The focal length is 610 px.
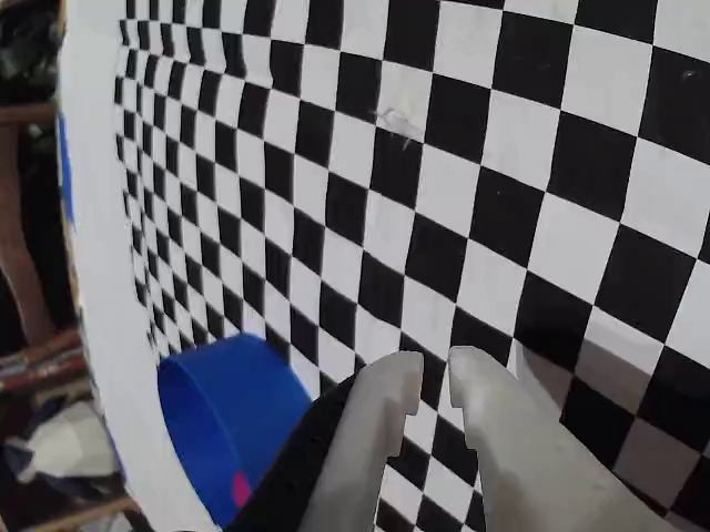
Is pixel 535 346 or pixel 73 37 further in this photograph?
pixel 73 37

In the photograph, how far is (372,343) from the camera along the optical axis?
0.662 feet

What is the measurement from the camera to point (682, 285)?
0.116m

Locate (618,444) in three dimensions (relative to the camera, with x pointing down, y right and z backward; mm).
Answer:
(46, 55, -137)

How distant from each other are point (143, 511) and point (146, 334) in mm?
430

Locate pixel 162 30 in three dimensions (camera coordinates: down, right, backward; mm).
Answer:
(-122, -125, -278)

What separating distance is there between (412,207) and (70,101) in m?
0.439

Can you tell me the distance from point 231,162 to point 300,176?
0.050 m

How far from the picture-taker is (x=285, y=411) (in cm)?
23.5

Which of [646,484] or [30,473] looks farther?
[30,473]

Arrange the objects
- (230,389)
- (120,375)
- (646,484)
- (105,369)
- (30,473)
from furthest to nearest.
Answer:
(30,473), (105,369), (120,375), (230,389), (646,484)

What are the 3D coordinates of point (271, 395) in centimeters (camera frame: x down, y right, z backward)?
(5.4, -5.1, -23.7)

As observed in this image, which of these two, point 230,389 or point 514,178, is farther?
point 230,389

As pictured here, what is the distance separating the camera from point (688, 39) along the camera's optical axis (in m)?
0.101

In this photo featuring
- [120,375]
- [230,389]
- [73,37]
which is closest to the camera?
[230,389]

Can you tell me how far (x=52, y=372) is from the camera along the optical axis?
1157 millimetres

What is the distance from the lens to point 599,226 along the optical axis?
0.424ft

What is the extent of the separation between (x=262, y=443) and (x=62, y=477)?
4.271ft

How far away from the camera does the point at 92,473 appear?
1.225 meters

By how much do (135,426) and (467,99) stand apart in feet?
1.709

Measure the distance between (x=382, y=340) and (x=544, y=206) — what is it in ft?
0.265

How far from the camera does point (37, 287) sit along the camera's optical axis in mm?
717

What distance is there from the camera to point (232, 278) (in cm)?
27.2
